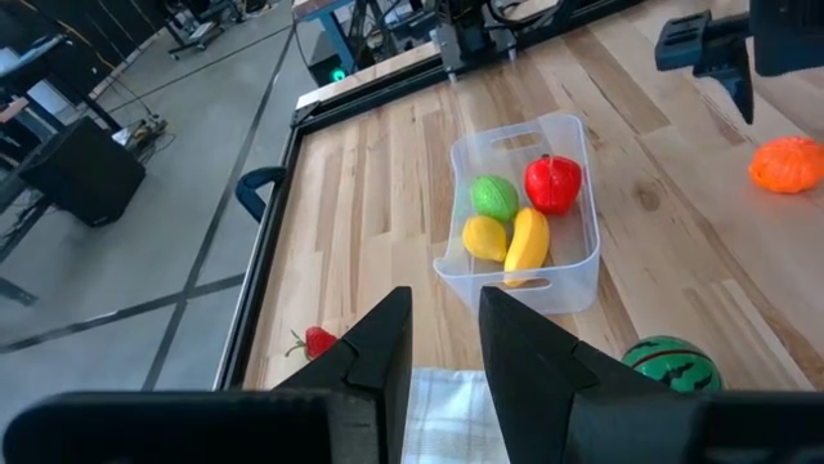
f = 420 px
Grasp planning: width of the lemon?
4.7 cm
Tell me the width of the red fruit in the real world.
5.3 cm
Find the depth of the red fruit.
39.6 cm
What distance is the banana from the camera at?
39.3 cm
